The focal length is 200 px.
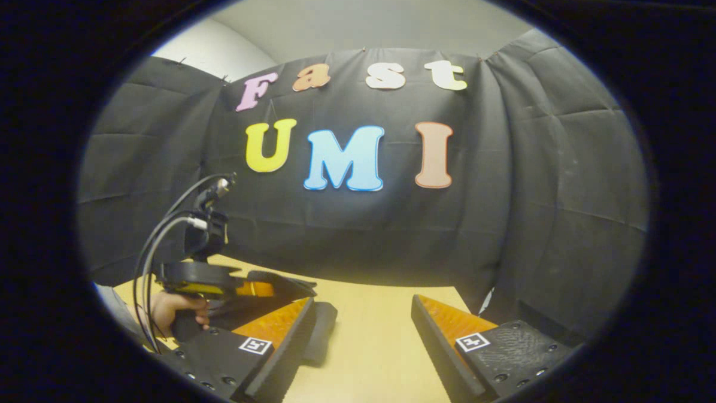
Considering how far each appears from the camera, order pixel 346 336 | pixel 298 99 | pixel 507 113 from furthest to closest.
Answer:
pixel 298 99, pixel 507 113, pixel 346 336

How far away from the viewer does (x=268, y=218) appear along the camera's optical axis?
2.965ft

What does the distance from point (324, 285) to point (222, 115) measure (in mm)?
1431

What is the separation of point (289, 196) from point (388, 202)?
1.543 ft

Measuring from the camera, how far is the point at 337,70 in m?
0.829

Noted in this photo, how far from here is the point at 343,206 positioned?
2.719 ft

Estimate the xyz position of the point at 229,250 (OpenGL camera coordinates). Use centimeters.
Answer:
(-78.0, -32.2, -93.5)

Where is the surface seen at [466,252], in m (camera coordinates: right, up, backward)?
(0.472, -0.249, -0.709)

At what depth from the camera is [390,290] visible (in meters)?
0.642

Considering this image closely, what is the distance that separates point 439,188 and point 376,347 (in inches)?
26.51

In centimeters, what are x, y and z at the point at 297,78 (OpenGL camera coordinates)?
(-36.3, 83.7, -88.4)

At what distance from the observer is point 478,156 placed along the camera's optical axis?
68.5 centimetres

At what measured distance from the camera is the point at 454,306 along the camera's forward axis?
0.471 meters

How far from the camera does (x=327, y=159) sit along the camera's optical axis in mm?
840

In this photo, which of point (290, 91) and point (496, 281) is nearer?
point (496, 281)

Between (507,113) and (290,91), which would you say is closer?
(507,113)

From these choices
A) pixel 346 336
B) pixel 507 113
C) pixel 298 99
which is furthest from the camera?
pixel 298 99

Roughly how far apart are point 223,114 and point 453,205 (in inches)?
62.72

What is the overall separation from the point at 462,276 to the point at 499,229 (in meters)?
0.297

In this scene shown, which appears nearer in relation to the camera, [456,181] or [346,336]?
[346,336]

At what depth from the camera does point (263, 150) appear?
92.1 cm

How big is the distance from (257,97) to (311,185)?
821 millimetres

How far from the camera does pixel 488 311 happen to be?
1.963ft
